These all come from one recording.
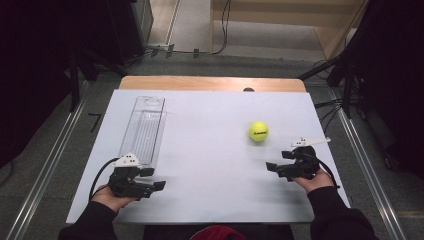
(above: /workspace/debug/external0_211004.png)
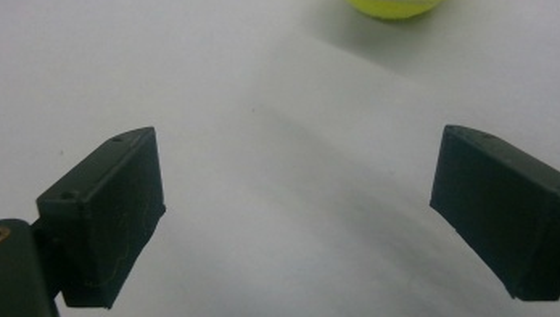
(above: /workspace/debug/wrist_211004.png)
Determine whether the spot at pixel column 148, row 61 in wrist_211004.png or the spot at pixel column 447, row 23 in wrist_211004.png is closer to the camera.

The spot at pixel column 447, row 23 in wrist_211004.png.

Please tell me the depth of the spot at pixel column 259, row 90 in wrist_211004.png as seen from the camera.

17.6 centimeters.

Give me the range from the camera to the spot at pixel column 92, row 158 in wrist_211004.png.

8.2 centimeters.

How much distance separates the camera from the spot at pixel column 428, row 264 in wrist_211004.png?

12.9 centimeters.

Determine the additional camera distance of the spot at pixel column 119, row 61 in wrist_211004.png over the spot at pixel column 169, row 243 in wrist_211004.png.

5.4 centimeters.

